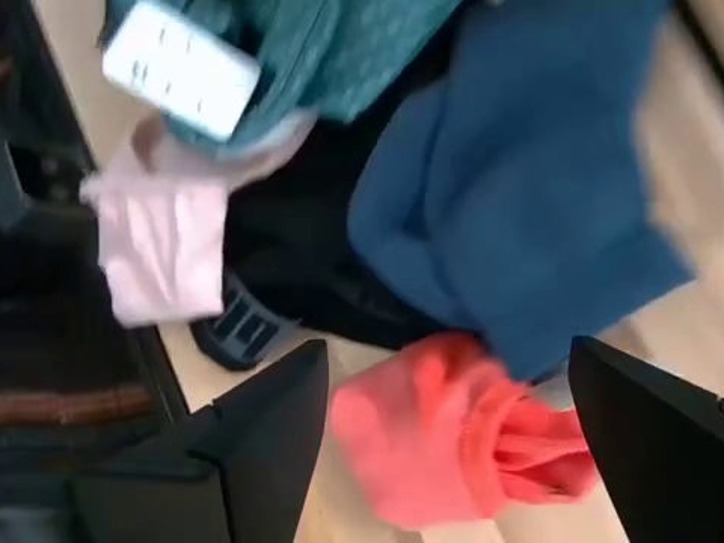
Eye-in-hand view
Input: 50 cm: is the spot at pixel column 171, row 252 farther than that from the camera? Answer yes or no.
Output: no
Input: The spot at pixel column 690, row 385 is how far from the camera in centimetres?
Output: 7.3 cm
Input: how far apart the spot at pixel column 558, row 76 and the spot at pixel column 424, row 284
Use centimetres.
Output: 9.8 cm
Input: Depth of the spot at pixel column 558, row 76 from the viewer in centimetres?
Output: 18.6 cm
